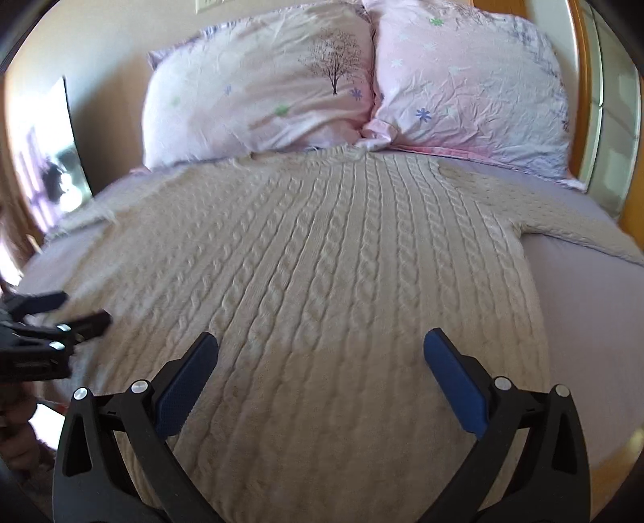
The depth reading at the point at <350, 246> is 18 cm.
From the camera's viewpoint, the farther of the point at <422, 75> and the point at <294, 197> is the point at <422, 75>.
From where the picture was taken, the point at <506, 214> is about 20 cm away.
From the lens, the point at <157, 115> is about 39 cm away.
